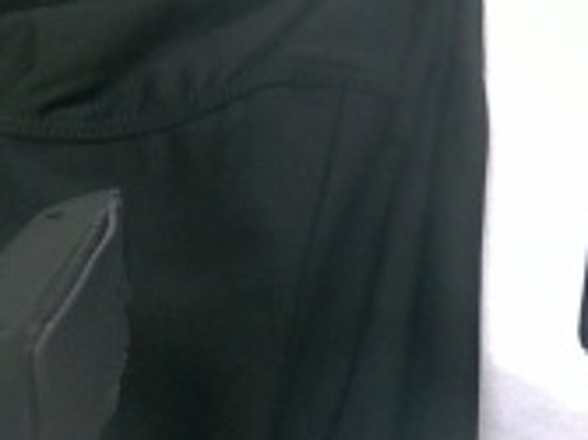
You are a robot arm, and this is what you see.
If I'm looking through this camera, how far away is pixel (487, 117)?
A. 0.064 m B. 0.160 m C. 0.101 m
B. 0.160 m
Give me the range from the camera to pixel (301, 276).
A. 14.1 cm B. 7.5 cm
A. 14.1 cm
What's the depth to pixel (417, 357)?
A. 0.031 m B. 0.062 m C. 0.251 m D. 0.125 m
D. 0.125 m
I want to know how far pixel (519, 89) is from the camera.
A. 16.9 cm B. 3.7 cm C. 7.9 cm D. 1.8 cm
A. 16.9 cm
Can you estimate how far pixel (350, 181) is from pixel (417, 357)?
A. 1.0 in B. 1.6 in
B. 1.6 in
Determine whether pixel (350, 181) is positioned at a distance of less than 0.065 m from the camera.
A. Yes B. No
B. No
